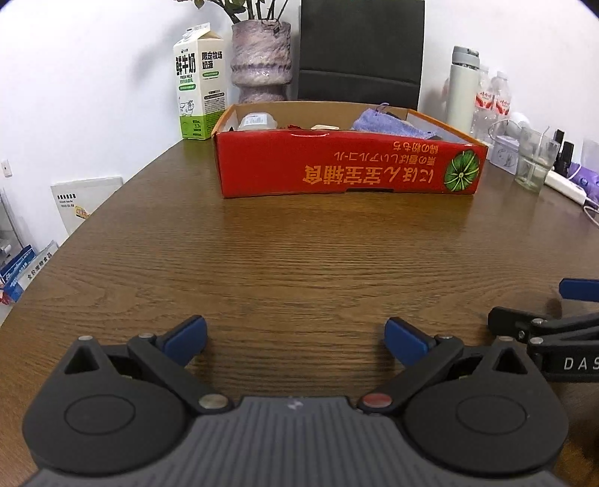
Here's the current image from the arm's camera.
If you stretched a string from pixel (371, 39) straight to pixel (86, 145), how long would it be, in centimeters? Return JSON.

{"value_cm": 89.4}

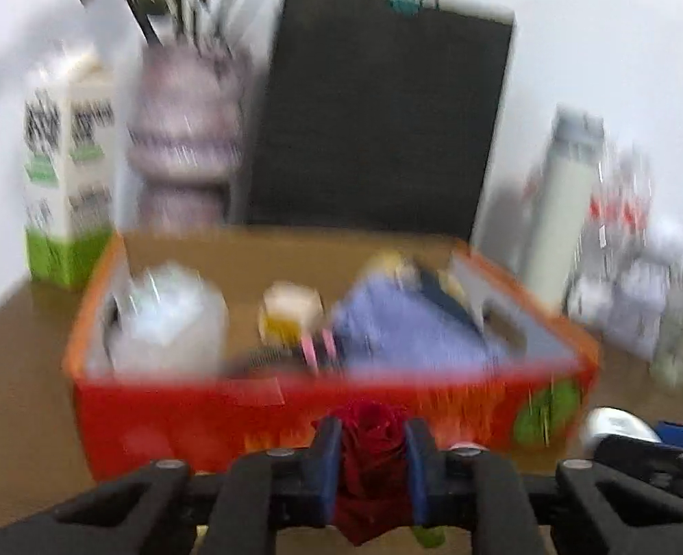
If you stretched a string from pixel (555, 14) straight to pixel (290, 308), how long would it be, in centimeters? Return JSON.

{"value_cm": 53.0}

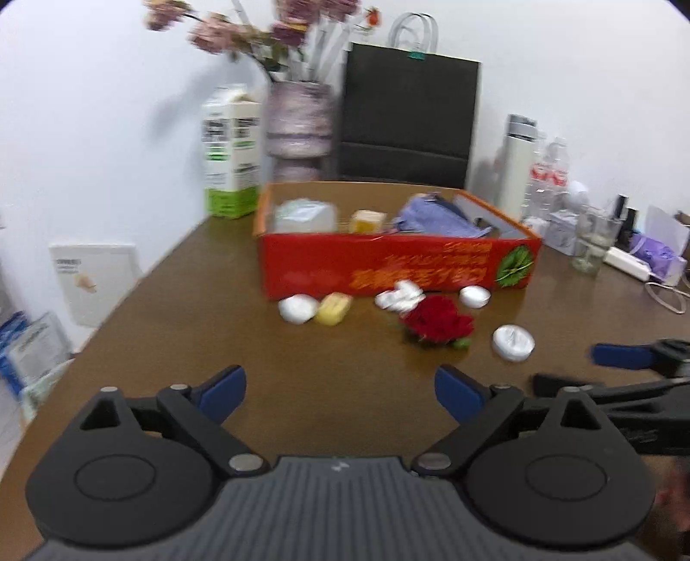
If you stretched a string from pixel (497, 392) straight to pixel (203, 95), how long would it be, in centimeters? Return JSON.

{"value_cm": 77.5}

